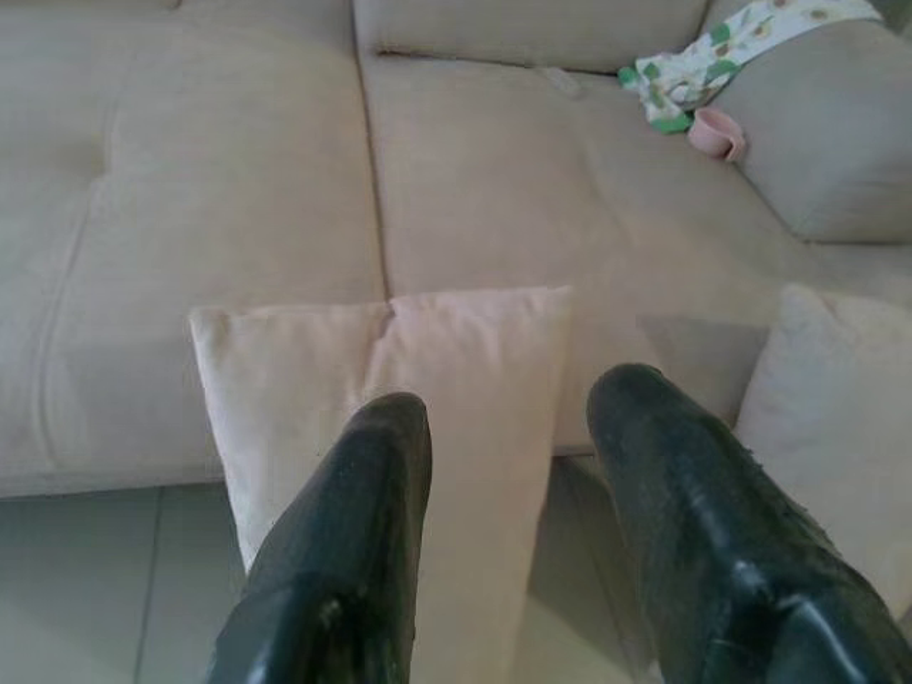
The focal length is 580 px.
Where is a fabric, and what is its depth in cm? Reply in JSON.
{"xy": [572, 34], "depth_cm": 93.5}
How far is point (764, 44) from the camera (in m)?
0.89
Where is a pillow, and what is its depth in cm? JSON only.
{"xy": [287, 371], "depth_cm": 40.7}
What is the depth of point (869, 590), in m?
0.06
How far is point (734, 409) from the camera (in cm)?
63.1
